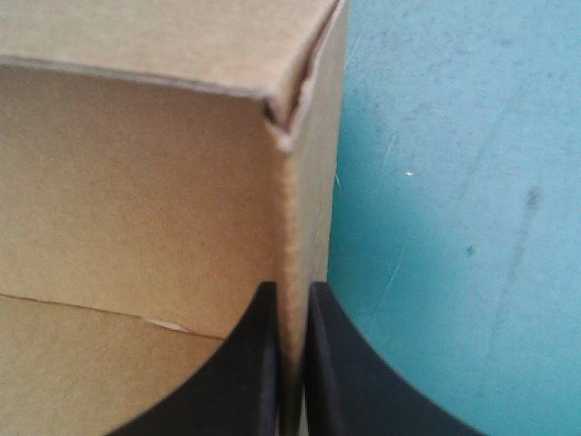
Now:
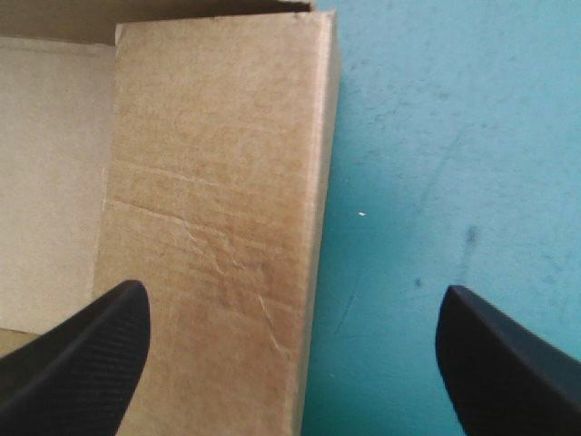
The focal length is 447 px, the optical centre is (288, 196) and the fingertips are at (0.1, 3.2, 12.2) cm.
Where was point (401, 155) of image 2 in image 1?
[456, 108]
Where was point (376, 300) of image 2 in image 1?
[420, 270]
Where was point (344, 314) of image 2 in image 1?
[383, 286]
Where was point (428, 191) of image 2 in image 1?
[484, 147]
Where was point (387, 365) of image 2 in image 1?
[430, 343]
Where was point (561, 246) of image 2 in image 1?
out of view
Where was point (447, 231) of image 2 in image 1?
[504, 192]
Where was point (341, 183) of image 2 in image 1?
[389, 141]
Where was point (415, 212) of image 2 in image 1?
[469, 171]
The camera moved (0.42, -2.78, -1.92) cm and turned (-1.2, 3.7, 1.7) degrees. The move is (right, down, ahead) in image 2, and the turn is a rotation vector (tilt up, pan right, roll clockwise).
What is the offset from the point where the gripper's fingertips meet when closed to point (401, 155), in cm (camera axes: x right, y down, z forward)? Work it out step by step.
Match in image 1: (456, 108)
Lens distortion: small
With the camera's turn undone = (456, 108) rotated by (1.2, -3.7, -1.7) degrees = (422, 96)
Shift in y = 96 − 155 = -59 px
Pixels from centre = 96 − 196 = -100 px
Depth = (focal length × move down − pixels from centre × move ahead) / shift = (447 × (-2.78) − (-100) × (-1.92)) / (-59) = (-1242.66 − 192) / (-59) = -1434.66 / (-59) = 24.3 cm
Right of the camera = (x − centre x) × depth / focal length = (401 − 288) × 24.3 / 447 = 6.1 cm
Down from the camera = (y − centre y) × depth / focal length = (155 − 196) × 24.3 / 447 = -2.2 cm
Offset = (right, down, depth) − fingertips = (6.1, -2.2, 24.3) − (0.1, 3.2, 12.2) = (6.0, -5.4, 12.1) cm
If I closed now, would that point be between the fingertips? no
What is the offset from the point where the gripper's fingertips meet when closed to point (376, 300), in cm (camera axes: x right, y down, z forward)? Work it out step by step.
Match in image 1: (420, 270)
Lens distortion: small
With the camera's turn undone = (420, 270) rotated by (1.2, -3.7, -1.7) degrees = (391, 256)
Shift in y = 256 − 300 = -44 px
Pixels from centre = 256 − 196 = 60 px
Depth = (focal length × move down − pixels from centre × move ahead) / shift = (447 × (-2.78) − 60 × (-1.92)) / (-44) = (-1242.66 − (-115.2)) / (-44) = -1127.46 / (-44) = 25.6 cm
Right of the camera = (x − centre x) × depth / focal length = (376 − 288) × 25.6 / 447 = 5.0 cm
Down from the camera = (y − centre y) × depth / focal length = (300 − 196) × 25.6 / 447 = 6.0 cm
Offset = (right, down, depth) − fingertips = (5.0, 6.0, 25.6) − (0.1, 3.2, 12.2) = (4.9, 2.8, 13.4) cm
If I closed now, would that point be between the fingertips? no
